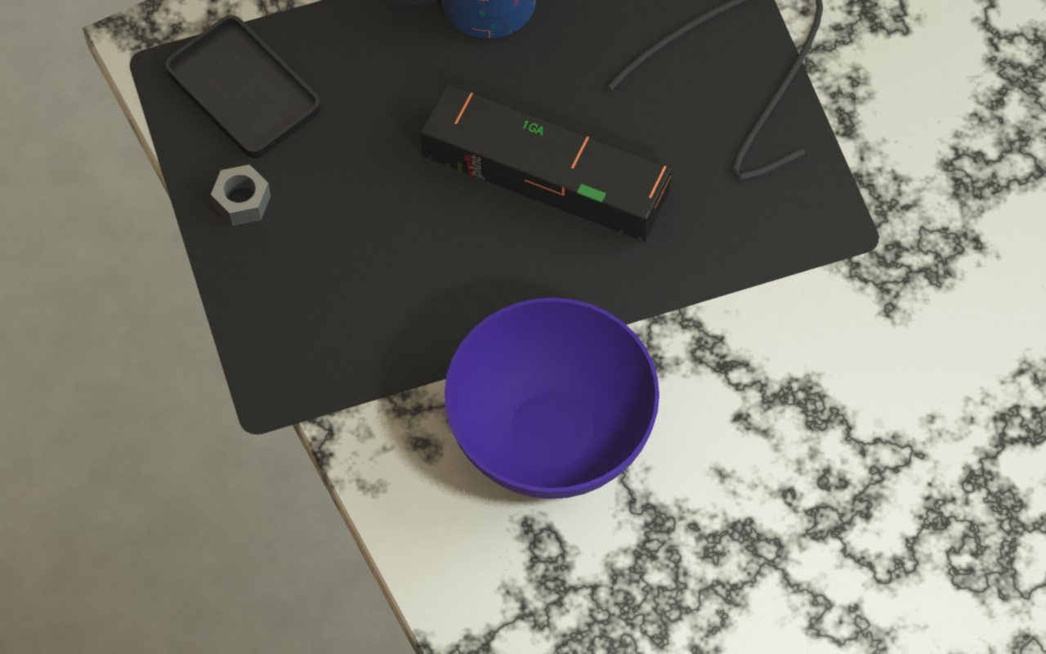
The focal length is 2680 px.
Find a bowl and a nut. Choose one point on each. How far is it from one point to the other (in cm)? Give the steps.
Bowl: at (552, 397), depth ≈ 197.5 cm
Nut: at (235, 182), depth ≈ 205.4 cm
Difference across the image ≈ 29.1 cm
Depth difference = 205.4 - 197.5 = 7.9 cm
Total distance = √(difference across the image² + depth difference²) = √(29.1² + 7.9²) = 30.2 cm
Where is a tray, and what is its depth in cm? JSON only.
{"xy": [243, 86], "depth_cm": 210.1}
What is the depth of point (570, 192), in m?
2.020
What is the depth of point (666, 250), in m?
2.034
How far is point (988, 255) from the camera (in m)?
2.030
